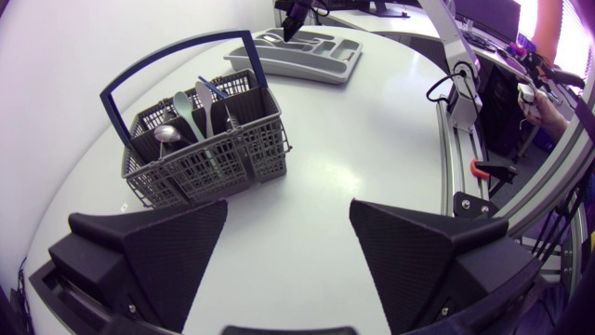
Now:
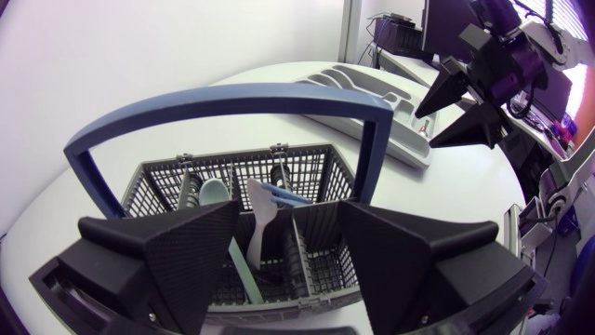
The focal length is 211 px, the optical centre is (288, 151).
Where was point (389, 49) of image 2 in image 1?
[323, 7]
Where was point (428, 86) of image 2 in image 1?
[362, 29]
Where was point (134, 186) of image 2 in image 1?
[134, 127]
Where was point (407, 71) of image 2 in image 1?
[343, 21]
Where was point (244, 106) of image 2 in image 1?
[183, 44]
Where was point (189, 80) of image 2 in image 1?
[154, 73]
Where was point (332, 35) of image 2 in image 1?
[270, 7]
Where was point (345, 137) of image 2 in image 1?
[278, 77]
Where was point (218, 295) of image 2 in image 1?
[197, 187]
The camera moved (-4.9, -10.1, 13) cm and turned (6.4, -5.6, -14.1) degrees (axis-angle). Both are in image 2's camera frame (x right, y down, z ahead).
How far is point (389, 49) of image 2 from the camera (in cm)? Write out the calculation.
Same point in image 1: (323, 7)
Lens distortion: too large to triangulate
Depth ≈ 106.9 cm
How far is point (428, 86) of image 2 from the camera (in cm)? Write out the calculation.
Same point in image 1: (362, 29)
Lens distortion: too large to triangulate
Depth ≈ 74.4 cm
